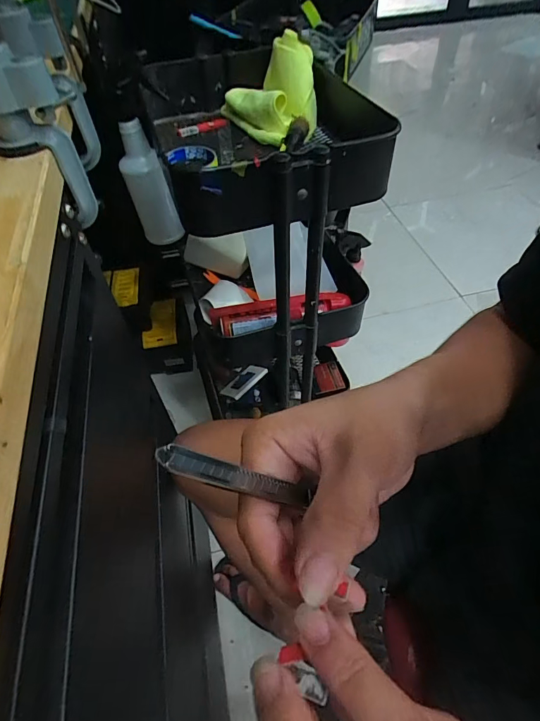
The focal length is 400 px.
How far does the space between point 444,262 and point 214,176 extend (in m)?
1.350

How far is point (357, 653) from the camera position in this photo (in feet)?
0.456

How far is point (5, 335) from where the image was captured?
211 mm

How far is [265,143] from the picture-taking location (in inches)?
26.49

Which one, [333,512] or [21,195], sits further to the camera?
[21,195]

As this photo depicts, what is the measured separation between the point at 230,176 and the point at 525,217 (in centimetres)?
163.5

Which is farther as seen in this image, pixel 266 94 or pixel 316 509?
pixel 266 94

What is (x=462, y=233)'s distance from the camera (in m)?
1.610

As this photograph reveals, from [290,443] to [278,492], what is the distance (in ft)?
0.078

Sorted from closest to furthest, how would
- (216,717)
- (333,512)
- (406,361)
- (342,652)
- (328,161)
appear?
(342,652)
(333,512)
(328,161)
(216,717)
(406,361)

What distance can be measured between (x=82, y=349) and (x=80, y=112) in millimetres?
285

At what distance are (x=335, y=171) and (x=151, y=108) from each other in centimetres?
44.1

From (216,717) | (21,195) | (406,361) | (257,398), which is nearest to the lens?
(21,195)

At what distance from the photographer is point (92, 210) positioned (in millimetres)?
399

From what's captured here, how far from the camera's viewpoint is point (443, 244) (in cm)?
158.7

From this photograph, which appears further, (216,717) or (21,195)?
(216,717)

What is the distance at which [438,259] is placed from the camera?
156.0 centimetres

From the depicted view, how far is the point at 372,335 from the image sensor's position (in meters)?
1.291

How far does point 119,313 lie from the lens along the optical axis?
3.613 feet

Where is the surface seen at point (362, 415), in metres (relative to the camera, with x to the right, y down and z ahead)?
(0.046, 0.028, 0.203)

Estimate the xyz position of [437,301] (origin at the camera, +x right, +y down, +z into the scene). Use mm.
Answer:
(569, -200, 1375)

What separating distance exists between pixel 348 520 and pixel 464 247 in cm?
169.0

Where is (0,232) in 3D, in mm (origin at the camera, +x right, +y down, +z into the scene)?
(-179, -85, 268)
